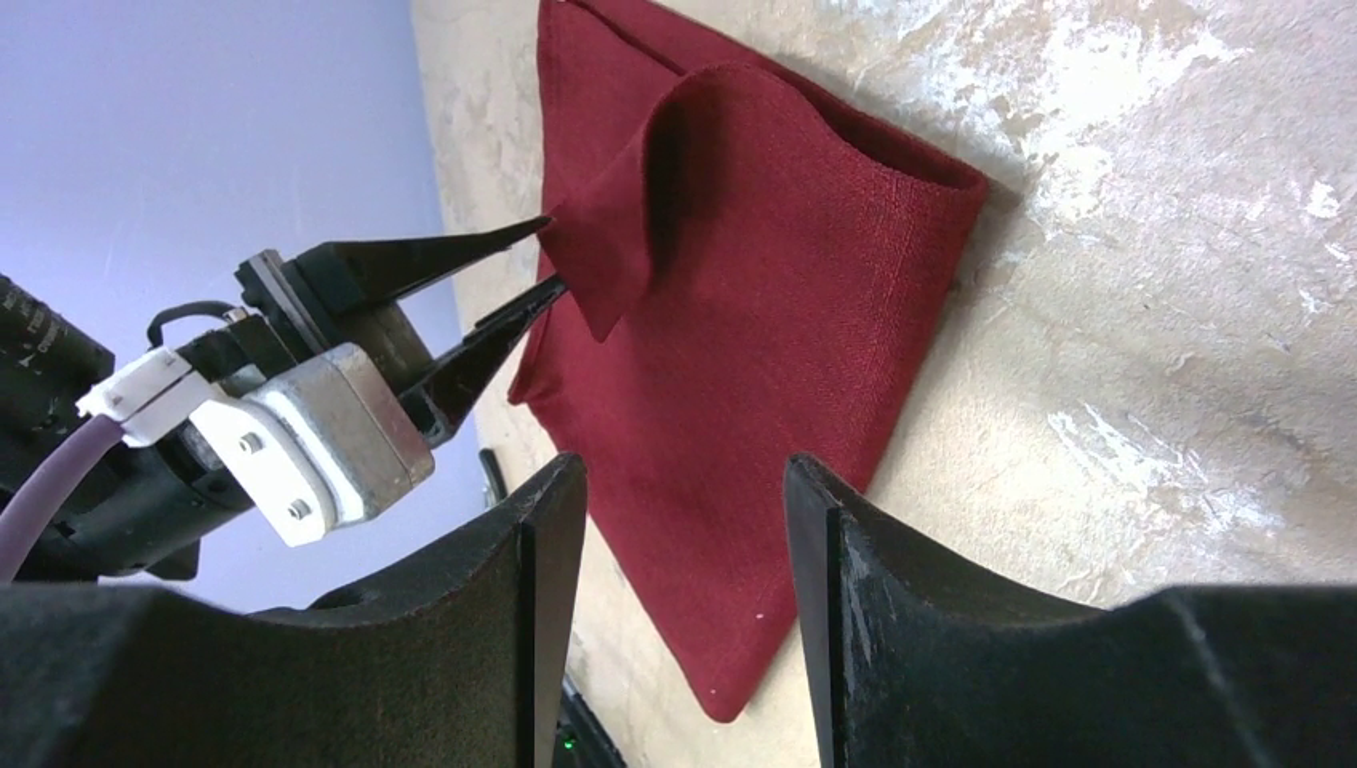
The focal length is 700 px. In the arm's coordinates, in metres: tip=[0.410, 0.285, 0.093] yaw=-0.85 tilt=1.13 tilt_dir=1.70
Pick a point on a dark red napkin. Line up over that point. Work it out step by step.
Dark red napkin: pixel (756, 236)
Where the gripper would land: (938, 400)
Gap right in the picture ≈ -0.072 m
Gap up in the picture ≈ 0.034 m
Picture right, in the arm's axes = (cos(yaw), sin(yaw)) = (cos(-0.85), sin(-0.85)) = (0.660, -0.751)
Picture up, in the arm's axes = (-sin(yaw), cos(yaw)) = (0.751, 0.660)
Move = gap right × picture right + gap up × picture up = -0.072 × (0.660, -0.751) + 0.034 × (0.751, 0.660) = (-0.022, 0.077) m
Target = tip + move = (0.410, 0.285) + (-0.022, 0.077) = (0.388, 0.362) m
Length of the move = √((-0.022)² + 0.077²) = 0.080 m
Lined up before the move (within 0.02 m)? 0.080 ≥ 0.02, so no
